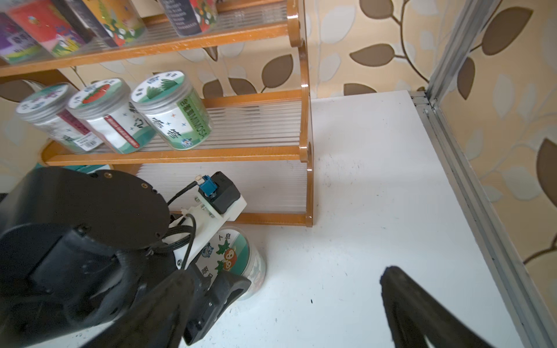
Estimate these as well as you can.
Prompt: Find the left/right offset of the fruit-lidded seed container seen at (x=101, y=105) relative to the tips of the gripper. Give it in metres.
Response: About 0.263 metres to the left, I think.

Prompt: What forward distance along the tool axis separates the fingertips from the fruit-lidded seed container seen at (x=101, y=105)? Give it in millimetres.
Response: 223 millimetres along the approach axis.

